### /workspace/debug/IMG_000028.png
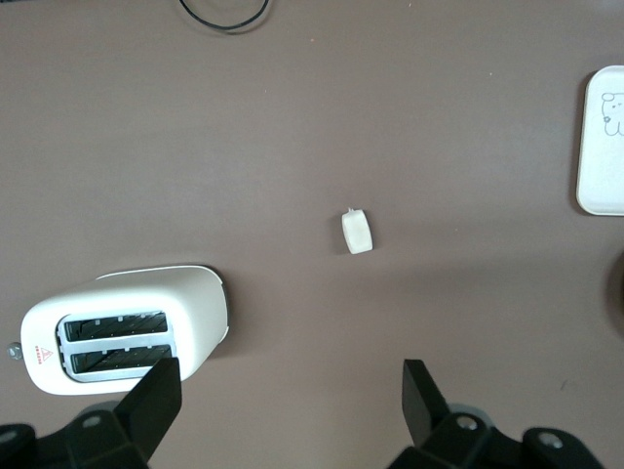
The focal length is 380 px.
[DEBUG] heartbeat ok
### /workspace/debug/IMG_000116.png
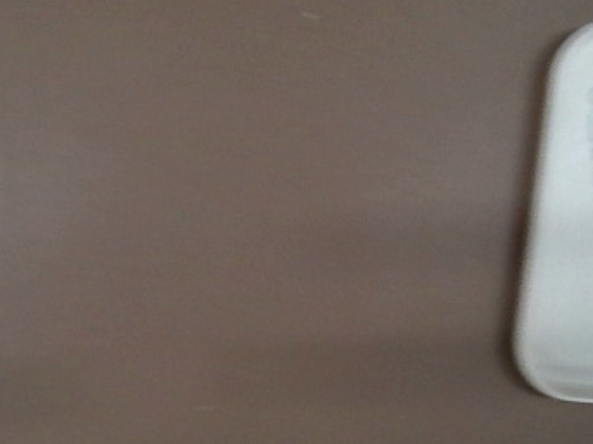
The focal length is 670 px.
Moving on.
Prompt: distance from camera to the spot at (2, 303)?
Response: 38.6 centimeters

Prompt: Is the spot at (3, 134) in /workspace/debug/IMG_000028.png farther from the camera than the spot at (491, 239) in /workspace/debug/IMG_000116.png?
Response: yes

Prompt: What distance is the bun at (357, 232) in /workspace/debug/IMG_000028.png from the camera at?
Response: 56.8 centimeters

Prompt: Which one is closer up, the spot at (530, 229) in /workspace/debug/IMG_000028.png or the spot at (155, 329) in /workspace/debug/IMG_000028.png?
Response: the spot at (155, 329) in /workspace/debug/IMG_000028.png

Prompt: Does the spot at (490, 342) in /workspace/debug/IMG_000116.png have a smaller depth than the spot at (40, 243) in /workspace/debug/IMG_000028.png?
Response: yes

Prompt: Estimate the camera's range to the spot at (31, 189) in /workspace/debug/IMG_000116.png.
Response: 38.7 centimeters

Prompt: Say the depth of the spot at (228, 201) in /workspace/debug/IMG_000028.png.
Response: 60.2 centimeters

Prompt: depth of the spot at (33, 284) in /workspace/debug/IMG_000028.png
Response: 62.0 centimeters

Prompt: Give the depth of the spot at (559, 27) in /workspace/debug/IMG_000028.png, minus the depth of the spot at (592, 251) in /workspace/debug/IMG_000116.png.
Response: 14.7 centimeters

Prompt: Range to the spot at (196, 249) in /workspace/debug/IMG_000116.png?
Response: 40.0 centimeters

